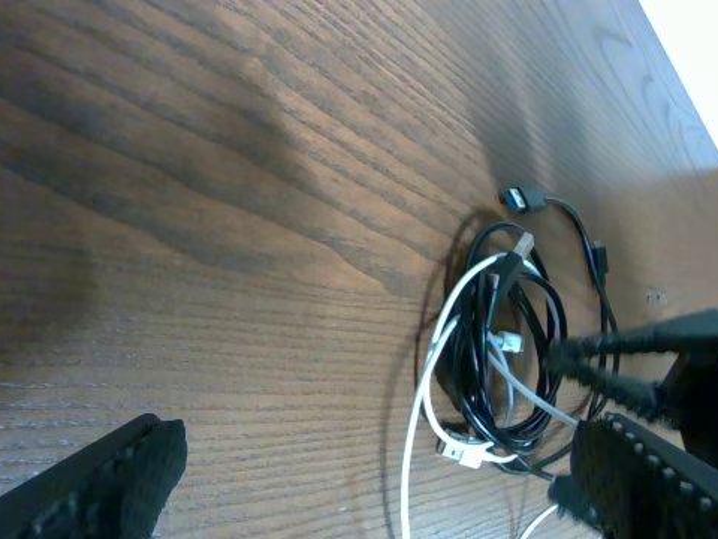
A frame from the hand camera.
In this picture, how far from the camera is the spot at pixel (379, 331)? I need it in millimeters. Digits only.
199

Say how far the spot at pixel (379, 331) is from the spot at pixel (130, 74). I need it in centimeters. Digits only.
12.4

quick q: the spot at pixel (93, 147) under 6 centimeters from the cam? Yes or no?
No.

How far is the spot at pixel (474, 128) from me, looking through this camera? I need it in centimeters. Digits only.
25.6

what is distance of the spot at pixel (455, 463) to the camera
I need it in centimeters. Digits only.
23.5

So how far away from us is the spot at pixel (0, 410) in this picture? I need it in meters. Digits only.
0.112

